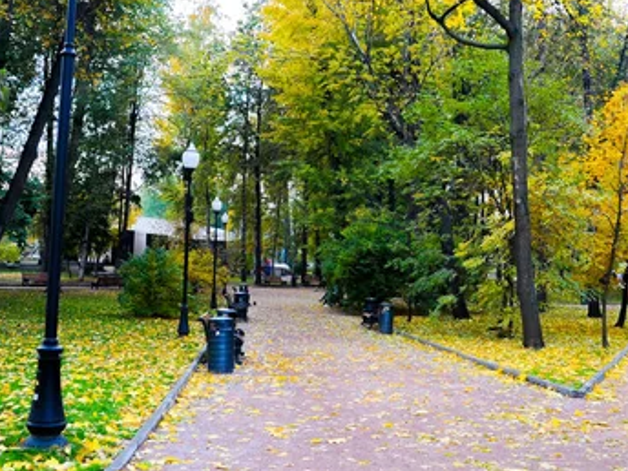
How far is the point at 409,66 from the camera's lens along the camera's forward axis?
932 inches

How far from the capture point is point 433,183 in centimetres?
2191

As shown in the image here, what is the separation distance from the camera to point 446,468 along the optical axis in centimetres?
641

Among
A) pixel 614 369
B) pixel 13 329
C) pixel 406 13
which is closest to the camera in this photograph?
pixel 614 369

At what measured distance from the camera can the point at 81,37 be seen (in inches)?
671

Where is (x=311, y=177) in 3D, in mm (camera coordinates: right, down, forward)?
(-97, -2266, 31111)

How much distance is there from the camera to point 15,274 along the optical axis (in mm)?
52739

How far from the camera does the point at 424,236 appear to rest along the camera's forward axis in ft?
73.5

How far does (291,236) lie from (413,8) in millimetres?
35944

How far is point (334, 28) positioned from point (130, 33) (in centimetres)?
770

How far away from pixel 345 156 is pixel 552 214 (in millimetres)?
16045

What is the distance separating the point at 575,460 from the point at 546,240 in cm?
1101

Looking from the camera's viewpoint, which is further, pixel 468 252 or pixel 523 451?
pixel 468 252

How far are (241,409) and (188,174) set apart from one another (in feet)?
32.0

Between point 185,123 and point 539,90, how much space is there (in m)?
27.9

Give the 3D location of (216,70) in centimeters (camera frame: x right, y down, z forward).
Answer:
(-499, -847, 4054)

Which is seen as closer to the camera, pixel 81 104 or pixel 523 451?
pixel 523 451

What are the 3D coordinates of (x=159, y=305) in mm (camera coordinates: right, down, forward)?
(-4032, 1824, 21205)

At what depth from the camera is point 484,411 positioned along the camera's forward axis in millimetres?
9083

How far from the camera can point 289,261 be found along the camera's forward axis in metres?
60.0

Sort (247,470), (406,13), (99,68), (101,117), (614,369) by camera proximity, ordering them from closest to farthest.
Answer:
(247,470) < (614,369) < (406,13) < (99,68) < (101,117)

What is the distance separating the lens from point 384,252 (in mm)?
24707

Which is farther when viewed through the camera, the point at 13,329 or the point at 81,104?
the point at 81,104
